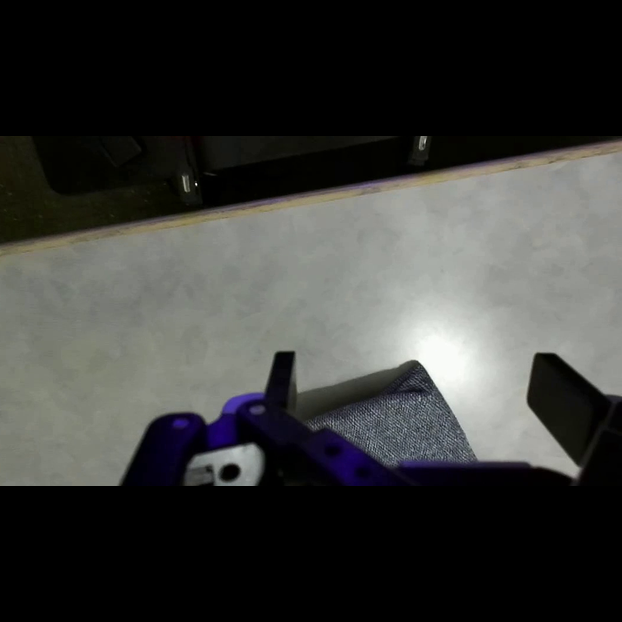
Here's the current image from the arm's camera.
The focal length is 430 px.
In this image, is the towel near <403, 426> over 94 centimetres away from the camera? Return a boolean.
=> False
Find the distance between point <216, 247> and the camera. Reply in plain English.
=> About 47.6 centimetres.
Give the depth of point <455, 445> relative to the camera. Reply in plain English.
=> Somewhere near 51.2 centimetres.
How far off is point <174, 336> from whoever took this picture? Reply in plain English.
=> Roughly 50.9 centimetres from the viewpoint.
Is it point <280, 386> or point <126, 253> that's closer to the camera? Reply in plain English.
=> Should be point <280, 386>.
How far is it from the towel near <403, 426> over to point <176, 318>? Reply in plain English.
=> Roughly 29.3 centimetres.
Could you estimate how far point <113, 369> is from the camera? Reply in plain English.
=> 52.4 centimetres.
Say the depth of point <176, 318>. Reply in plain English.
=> The depth is 50.2 centimetres.
